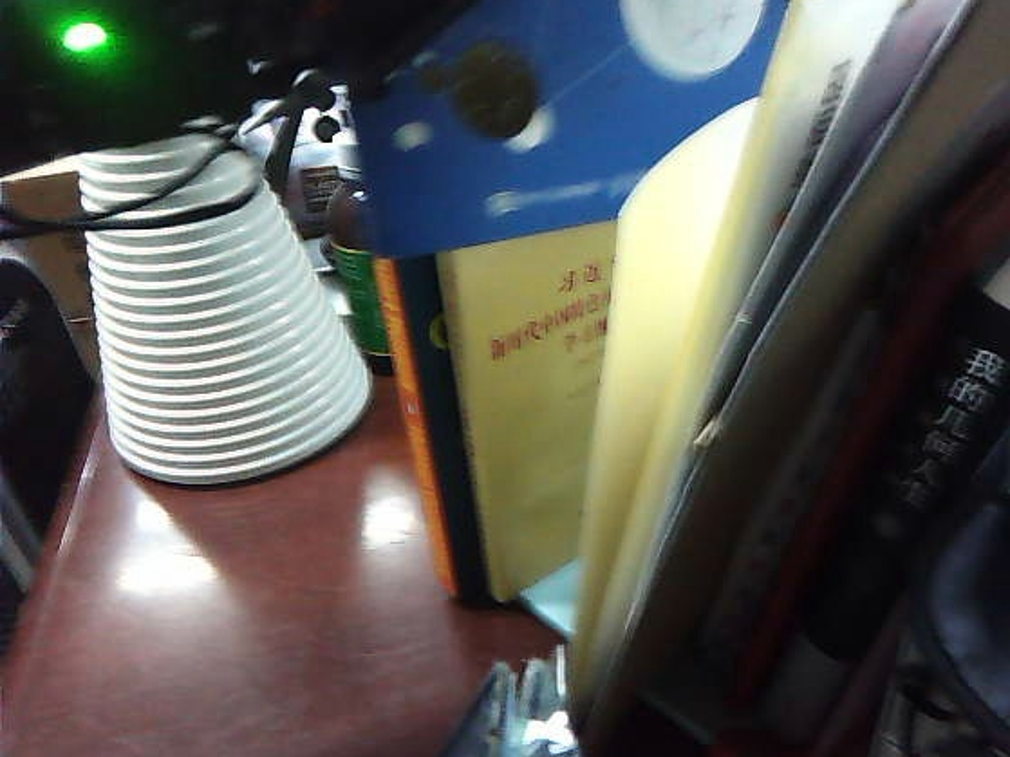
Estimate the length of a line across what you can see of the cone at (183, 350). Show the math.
True span ~ 15.0 cm
Endpoints: (105, 392), (319, 278)
Span in pixels = sqrt((319 - 105)**2 + (392 - 278)**2) = 242 px
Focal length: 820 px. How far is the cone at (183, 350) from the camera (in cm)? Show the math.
Distance from the camera = focal length * true span / span in pixels = 820 * 15.0 / 242 = 50.8 cm
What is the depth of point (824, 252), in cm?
17.5
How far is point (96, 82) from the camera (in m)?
0.211
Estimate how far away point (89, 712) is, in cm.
39.4
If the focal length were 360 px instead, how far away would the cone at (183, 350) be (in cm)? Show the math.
Distance from the camera = focal length * true span / span in pixels = 360 * 15.0 / 242 = 22.3 cm
